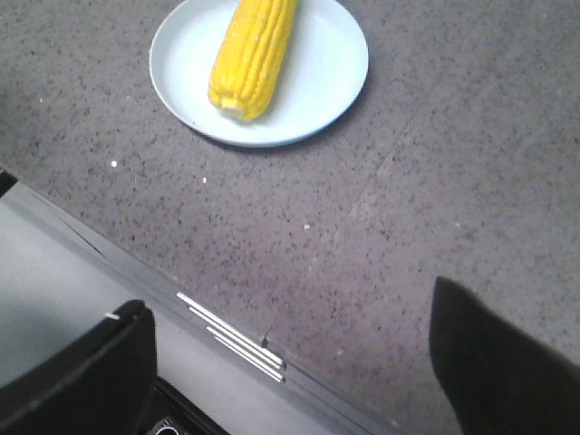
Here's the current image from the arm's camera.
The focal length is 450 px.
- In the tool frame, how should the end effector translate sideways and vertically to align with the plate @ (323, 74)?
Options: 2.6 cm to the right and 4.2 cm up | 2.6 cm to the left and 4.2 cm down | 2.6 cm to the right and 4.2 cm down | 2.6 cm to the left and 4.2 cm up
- 2.6 cm to the right and 4.2 cm up
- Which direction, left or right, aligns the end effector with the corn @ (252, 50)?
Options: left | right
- left
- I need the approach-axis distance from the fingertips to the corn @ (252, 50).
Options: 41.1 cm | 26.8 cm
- 26.8 cm
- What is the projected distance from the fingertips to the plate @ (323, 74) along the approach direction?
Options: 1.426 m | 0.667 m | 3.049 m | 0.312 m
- 0.312 m
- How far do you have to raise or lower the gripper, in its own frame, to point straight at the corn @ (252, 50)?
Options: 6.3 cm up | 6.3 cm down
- 6.3 cm up
